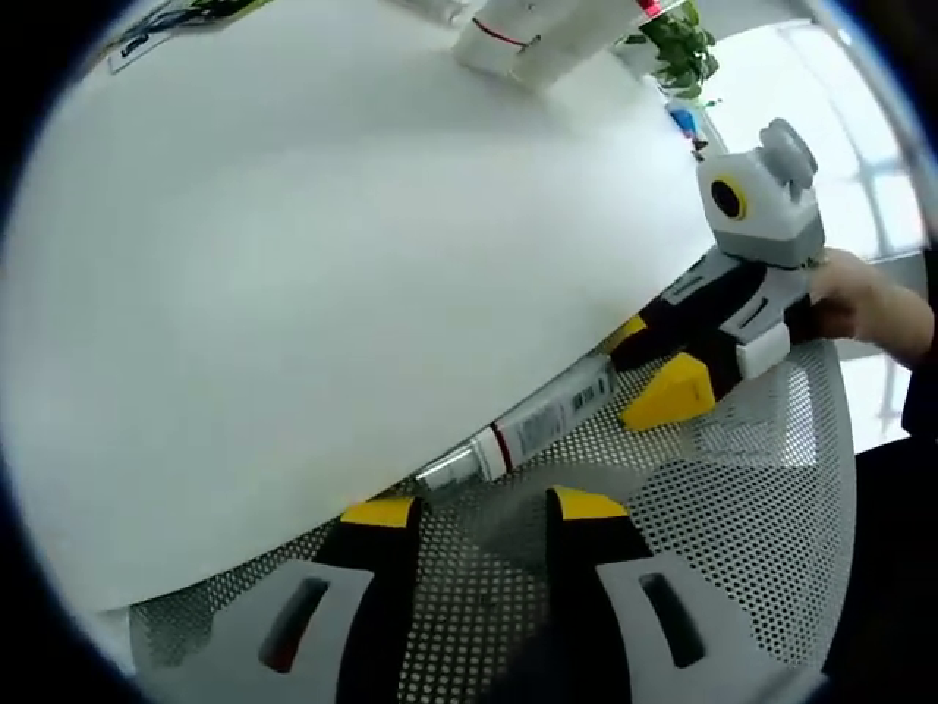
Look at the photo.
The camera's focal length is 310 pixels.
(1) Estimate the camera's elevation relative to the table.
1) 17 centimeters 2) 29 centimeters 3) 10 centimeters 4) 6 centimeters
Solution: 3
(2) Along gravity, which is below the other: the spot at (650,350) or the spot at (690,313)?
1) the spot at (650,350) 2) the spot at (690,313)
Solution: 1
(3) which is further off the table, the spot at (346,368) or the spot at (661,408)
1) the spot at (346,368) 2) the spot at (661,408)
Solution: 2
